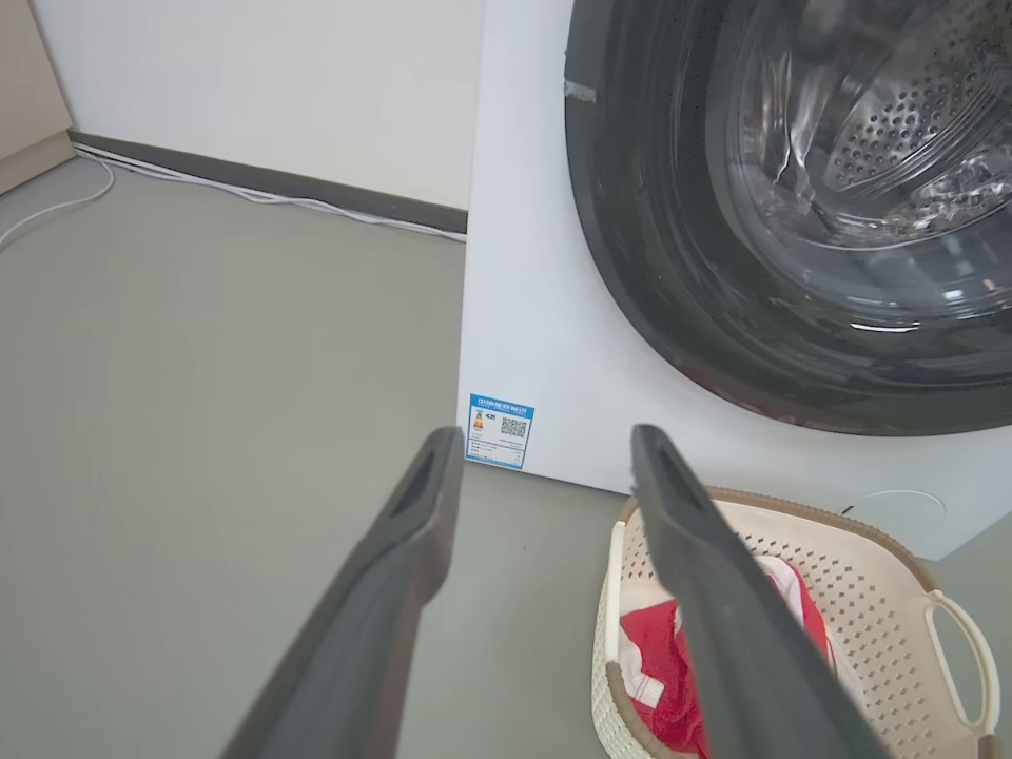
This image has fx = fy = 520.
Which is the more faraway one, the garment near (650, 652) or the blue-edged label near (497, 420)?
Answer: The blue-edged label.
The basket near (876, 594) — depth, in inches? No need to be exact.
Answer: 19in.
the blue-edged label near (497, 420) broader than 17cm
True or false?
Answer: False.
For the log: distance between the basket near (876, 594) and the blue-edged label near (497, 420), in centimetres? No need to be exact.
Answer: 40cm.
